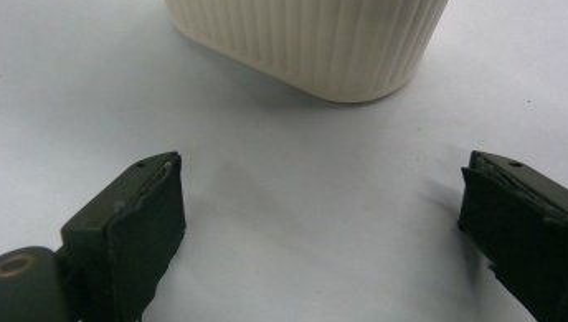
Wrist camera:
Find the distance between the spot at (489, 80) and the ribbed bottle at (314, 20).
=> roughly 72 mm
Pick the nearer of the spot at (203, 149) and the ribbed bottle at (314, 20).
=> the ribbed bottle at (314, 20)
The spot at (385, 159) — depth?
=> roughly 111 mm
